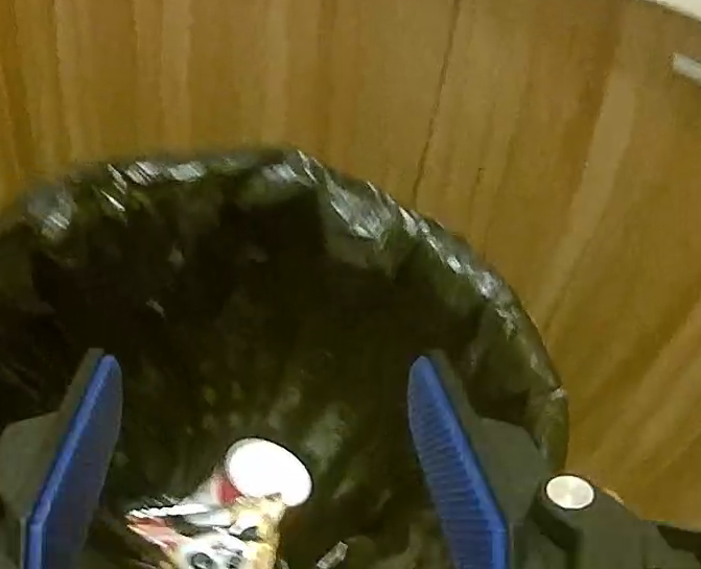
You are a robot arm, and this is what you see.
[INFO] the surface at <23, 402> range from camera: 0.26 m
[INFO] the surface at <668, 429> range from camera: 0.60 m
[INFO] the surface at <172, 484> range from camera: 0.36 m
